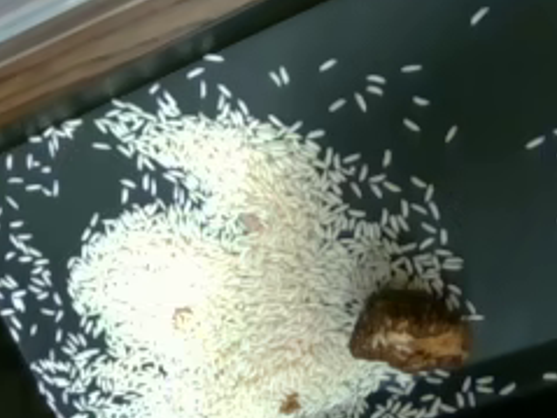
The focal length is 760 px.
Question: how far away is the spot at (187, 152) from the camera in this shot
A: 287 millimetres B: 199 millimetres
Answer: A

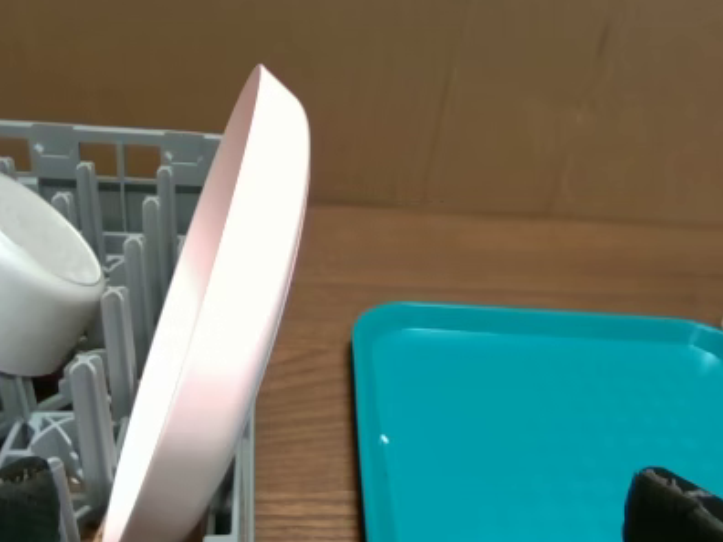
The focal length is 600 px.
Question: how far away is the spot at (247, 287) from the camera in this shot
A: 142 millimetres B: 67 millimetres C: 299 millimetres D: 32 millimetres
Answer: A

